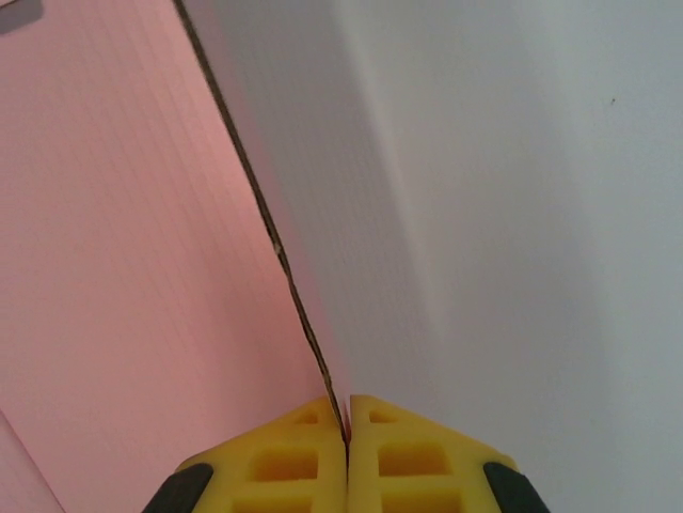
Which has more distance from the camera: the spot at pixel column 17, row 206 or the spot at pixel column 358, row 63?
the spot at pixel column 358, row 63

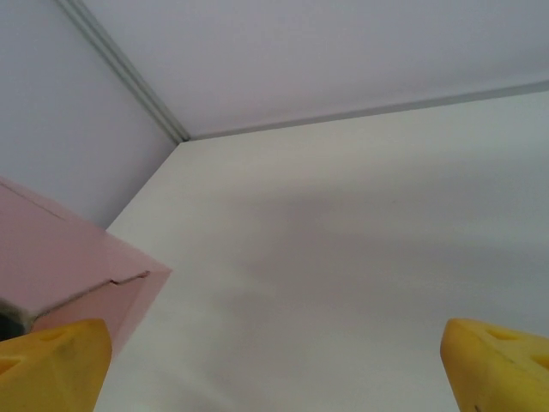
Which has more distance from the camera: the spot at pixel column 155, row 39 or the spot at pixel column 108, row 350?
the spot at pixel column 155, row 39

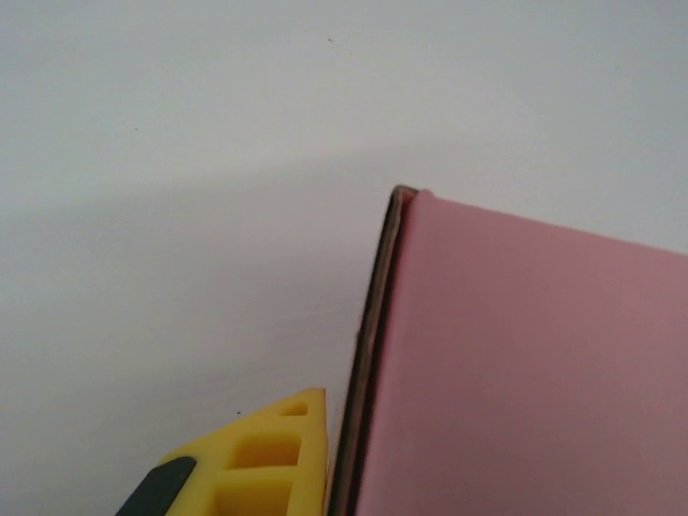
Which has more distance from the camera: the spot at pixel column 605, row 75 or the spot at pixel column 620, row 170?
the spot at pixel column 605, row 75

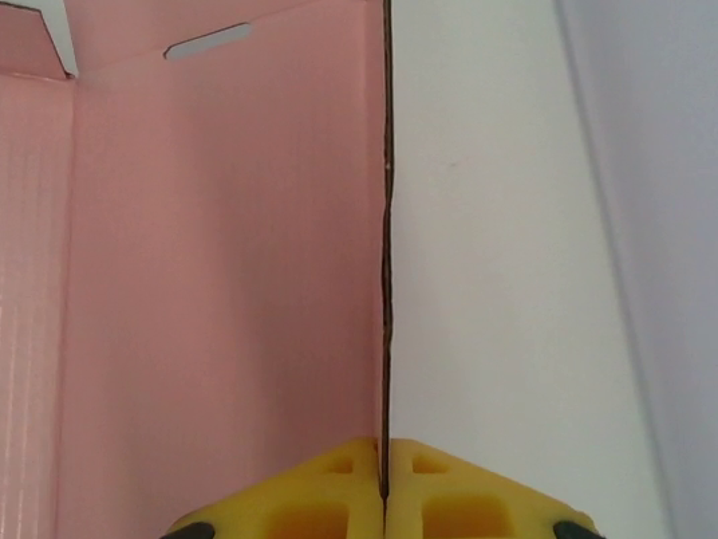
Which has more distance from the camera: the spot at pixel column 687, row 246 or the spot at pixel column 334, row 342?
the spot at pixel column 687, row 246

